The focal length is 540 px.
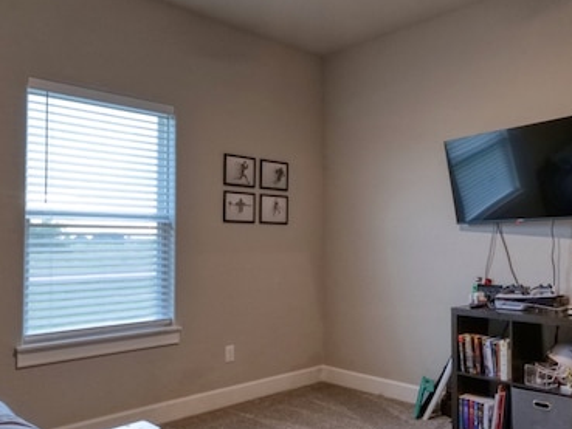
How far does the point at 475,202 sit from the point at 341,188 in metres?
1.30

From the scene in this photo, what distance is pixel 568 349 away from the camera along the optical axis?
8.73ft

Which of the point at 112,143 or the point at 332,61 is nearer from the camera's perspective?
the point at 112,143

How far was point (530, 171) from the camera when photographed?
287cm

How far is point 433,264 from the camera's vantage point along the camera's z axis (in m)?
3.61

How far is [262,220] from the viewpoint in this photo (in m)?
4.01

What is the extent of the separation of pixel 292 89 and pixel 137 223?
65.4 inches

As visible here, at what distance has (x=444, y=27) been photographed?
362 centimetres

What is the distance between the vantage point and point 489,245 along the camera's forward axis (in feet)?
10.8

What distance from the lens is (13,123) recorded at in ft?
9.75

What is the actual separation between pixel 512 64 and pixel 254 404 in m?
2.81

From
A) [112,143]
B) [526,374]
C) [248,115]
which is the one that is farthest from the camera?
[248,115]

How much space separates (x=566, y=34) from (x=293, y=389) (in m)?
3.04

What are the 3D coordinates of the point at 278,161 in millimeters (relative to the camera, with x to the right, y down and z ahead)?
(-48, -400, 4131)

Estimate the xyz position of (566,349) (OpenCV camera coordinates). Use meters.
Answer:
(1.47, 0.71, 2.67)

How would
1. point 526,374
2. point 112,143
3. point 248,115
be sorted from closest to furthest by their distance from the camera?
point 526,374, point 112,143, point 248,115

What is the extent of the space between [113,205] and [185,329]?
92 centimetres

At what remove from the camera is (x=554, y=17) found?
304cm

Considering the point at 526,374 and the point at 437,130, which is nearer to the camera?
the point at 526,374

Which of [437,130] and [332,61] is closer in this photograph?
[437,130]

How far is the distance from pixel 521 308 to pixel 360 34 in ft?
7.70

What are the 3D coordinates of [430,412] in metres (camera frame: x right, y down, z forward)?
(0.92, 1.27, 3.32)

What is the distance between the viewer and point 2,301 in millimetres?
2901
